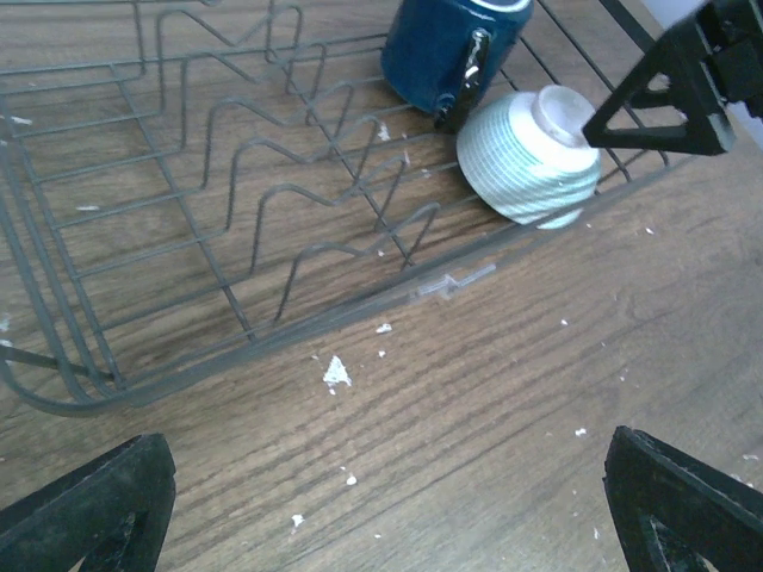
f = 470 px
Quick one: left or right to back the gripper off from the blue mug at column 446, row 48?
Left
The blue mug at column 446, row 48 doesn't move. Which way, right or left, does the rack at column 223, row 193 need to travel in the image to reach it?
Right
To be placed on the rack at column 223, row 193, does the blue mug at column 446, row 48 have to go down or up in the frame?
Down
Would a 11 cm advance of the gripper leave its fingertips short of the spot where they're even with the blue mug at column 446, row 48?
Yes
